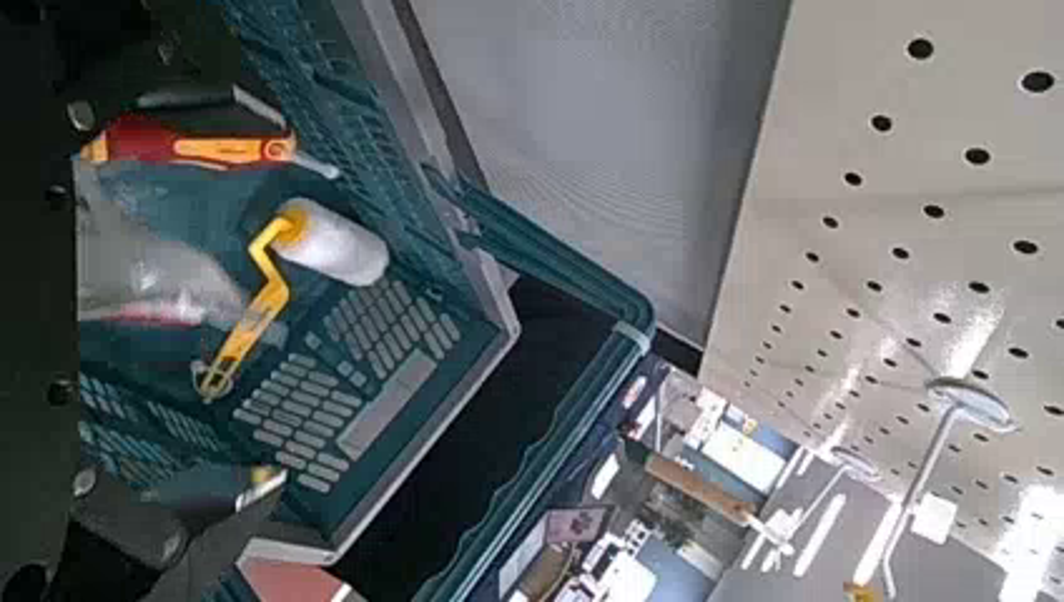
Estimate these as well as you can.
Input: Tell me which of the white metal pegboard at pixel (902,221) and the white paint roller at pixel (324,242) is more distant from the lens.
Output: white paint roller
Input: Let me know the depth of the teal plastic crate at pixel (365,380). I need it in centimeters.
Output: 39.8
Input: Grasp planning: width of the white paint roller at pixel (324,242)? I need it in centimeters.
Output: 3.8
